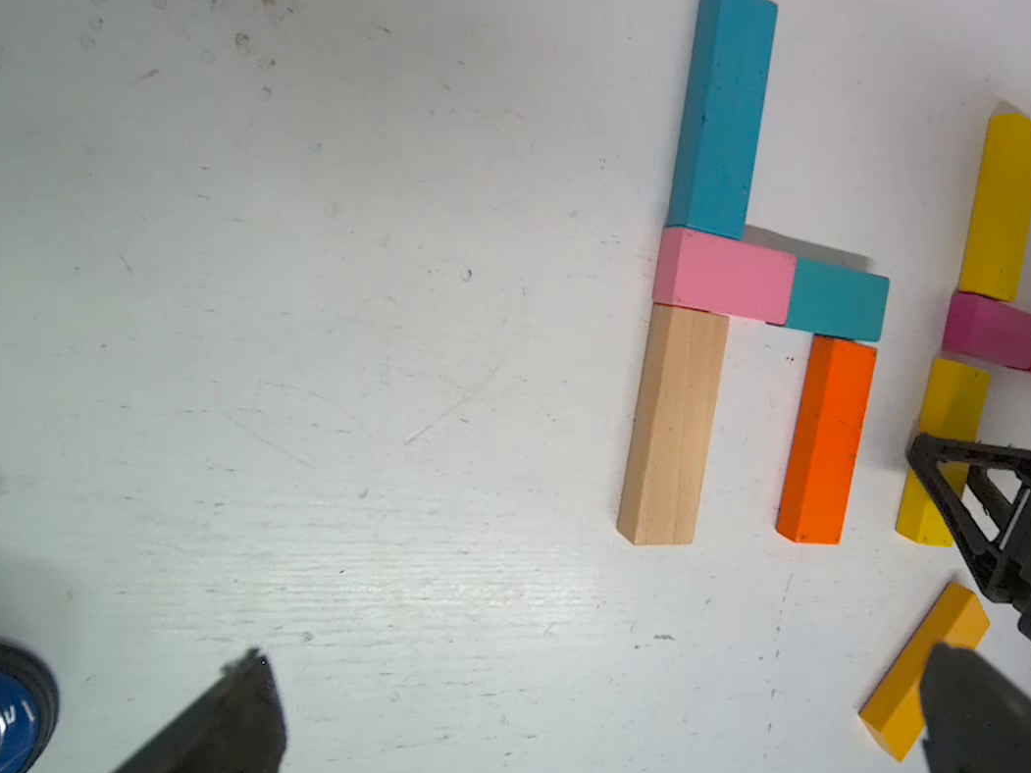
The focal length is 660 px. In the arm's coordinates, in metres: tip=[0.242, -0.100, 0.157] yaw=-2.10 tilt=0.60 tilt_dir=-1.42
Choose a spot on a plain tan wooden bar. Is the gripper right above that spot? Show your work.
Plain tan wooden bar: at (676, 425)
Where the gripper would land: (411, 428)
Gap right in the picture ≈ 0.101 m
Gap up in the picture ≈ -0.010 m
Picture right, in the arm's axes = (cos(yaw), sin(yaw)) = (cos(-2.10), sin(-2.10)) = (-0.505, -0.863)
Picture up, in the arm's axes = (-sin(yaw), cos(yaw)) = (0.863, -0.505)
Move = gap right · picture right + gap up · picture up = 0.101 · (-0.505, -0.863) + (-0.010) · (0.863, -0.505) = (-0.060, -0.082) m
Goal = tip + move = (0.242, -0.100) + (-0.060, -0.082) = (0.182, -0.182) m
Distance to move = √((-0.060)² + (-0.082)²) = 0.102 m
Lined up (within 0.02 m)? 0.102 ≥ 0.02, so no
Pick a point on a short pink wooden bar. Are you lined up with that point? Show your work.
Short pink wooden bar: at (718, 270)
Where the gripper would land: (411, 428)
Gap right in the picture ≈ 0.118 m
Gap up in the picture ≈ 0.048 m
Picture right, in the arm's axes = (cos(yaw), sin(yaw)) = (cos(-2.10), sin(-2.10)) = (-0.505, -0.863)
Picture up, in the arm's axes = (-sin(yaw), cos(yaw)) = (0.863, -0.505)
Move = gap right · picture right + gap up · picture up = 0.118 · (-0.505, -0.863) + 0.048 · (0.863, -0.505) = (-0.018, -0.126) m
Goal = tip + move = (0.242, -0.100) + (-0.018, -0.126) = (0.224, -0.226) m
Distance to move = √((-0.018)² + (-0.126)²) = 0.127 m
Lined up (within 0.02 m)? 0.127 ≥ 0.02, so no
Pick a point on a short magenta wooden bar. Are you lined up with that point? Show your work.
Short magenta wooden bar: at (991, 332)
Where the gripper would land: (411, 428)
Gap right in the picture ≈ 0.296 m
Gap up in the picture ≈ 0.012 m
Picture right, in the arm's axes = (cos(yaw), sin(yaw)) = (cos(-2.10), sin(-2.10)) = (-0.505, -0.863)
Picture up, in the arm's axes = (-sin(yaw), cos(yaw)) = (0.863, -0.505)
Move = gap right · picture right + gap up · picture up = 0.296 · (-0.505, -0.863) + 0.012 · (0.863, -0.505) = (-0.139, -0.262) m
Goal = tip + move = (0.242, -0.100) + (-0.139, -0.262) = (0.103, -0.362) m
Distance to move = √((-0.139)² + (-0.262)²) = 0.297 m
Lined up (within 0.02 m)? 0.297 ≥ 0.02, so no
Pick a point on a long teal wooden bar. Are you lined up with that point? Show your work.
Long teal wooden bar: at (726, 107)
Where the gripper would land: (411, 428)
Gap right in the picture ≈ 0.121 m
Gap up in the picture ≈ 0.108 m
Picture right, in the arm's axes = (cos(yaw), sin(yaw)) = (cos(-2.10), sin(-2.10)) = (-0.505, -0.863)
Picture up, in the arm's axes = (-sin(yaw), cos(yaw)) = (0.863, -0.505)
Move = gap right · picture right + gap up · picture up = 0.121 · (-0.505, -0.863) + 0.108 · (0.863, -0.505) = (0.032, -0.159) m
Goal = tip + move = (0.242, -0.100) + (0.032, -0.159) = (0.274, -0.259) m
Distance to move = √(0.032² + (-0.159)²) = 0.162 m
Lined up (within 0.02 m)? 0.162 ≥ 0.02, so no
